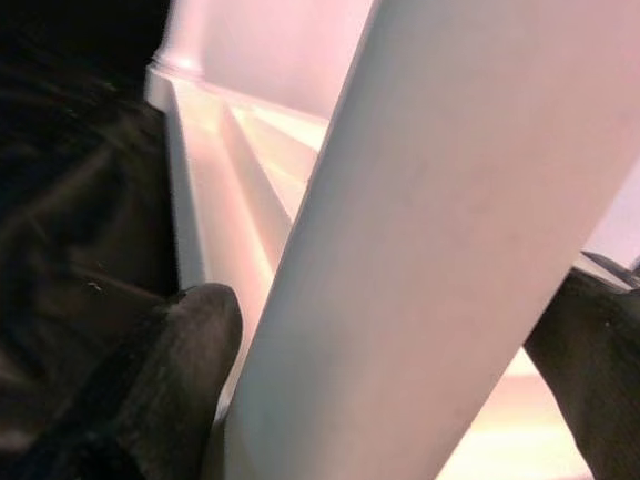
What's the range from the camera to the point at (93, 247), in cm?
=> 26.0
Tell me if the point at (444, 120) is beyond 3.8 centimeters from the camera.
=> yes
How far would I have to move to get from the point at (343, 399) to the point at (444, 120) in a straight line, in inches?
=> 1.7
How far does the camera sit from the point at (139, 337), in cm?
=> 7.0
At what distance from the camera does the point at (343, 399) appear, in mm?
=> 68
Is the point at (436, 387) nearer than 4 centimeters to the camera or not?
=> no
